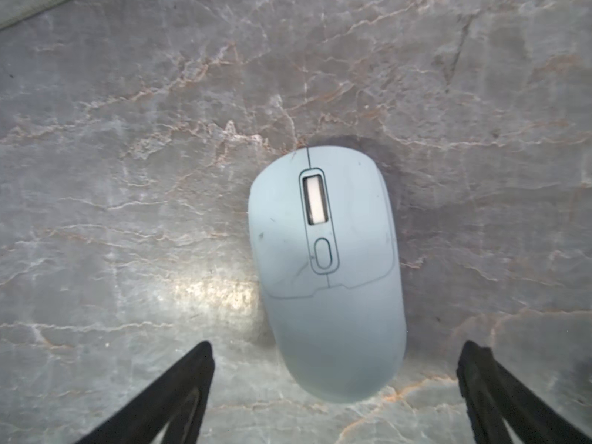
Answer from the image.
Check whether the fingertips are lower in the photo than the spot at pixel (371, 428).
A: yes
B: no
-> B
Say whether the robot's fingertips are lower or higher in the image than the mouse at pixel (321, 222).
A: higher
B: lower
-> B
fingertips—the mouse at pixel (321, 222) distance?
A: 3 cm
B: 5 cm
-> B
